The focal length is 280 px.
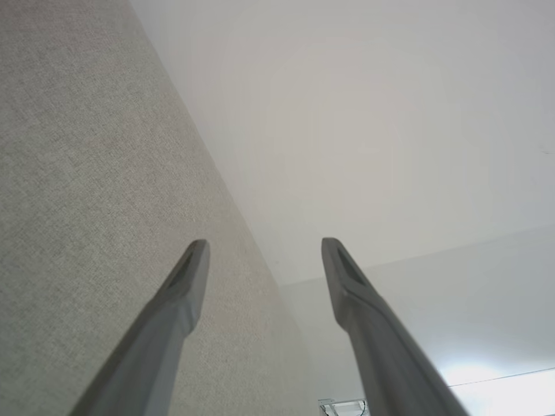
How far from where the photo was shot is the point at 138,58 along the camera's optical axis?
27.9 centimetres

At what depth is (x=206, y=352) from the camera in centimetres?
25.4

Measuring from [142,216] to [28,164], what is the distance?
0.270 ft

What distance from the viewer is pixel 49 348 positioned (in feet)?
0.46

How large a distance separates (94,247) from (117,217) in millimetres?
27

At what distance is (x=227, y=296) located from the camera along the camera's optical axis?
317mm

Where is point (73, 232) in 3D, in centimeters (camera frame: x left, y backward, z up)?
(12.2, -16.4, -1.5)

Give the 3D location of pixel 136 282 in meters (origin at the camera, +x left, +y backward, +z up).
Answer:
(0.100, -0.196, -0.053)

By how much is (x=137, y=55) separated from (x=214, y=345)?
0.30 metres

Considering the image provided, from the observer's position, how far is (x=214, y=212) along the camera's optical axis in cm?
33.9

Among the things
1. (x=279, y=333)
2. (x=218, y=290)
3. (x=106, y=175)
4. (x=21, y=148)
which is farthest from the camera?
(x=279, y=333)

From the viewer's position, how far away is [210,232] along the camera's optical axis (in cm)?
31.1

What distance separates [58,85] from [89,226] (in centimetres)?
9.6

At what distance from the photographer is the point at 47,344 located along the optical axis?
140 mm

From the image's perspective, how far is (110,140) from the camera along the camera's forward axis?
20.3cm

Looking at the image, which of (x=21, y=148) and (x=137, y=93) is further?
(x=137, y=93)

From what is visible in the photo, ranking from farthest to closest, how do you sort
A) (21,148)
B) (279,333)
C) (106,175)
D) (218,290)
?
(279,333)
(218,290)
(106,175)
(21,148)

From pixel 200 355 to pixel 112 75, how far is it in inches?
9.84

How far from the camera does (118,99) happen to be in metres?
0.23

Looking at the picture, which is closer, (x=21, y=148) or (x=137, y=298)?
(x=21, y=148)

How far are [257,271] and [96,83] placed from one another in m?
0.32

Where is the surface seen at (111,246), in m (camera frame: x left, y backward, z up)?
(0.111, -0.185, -0.026)
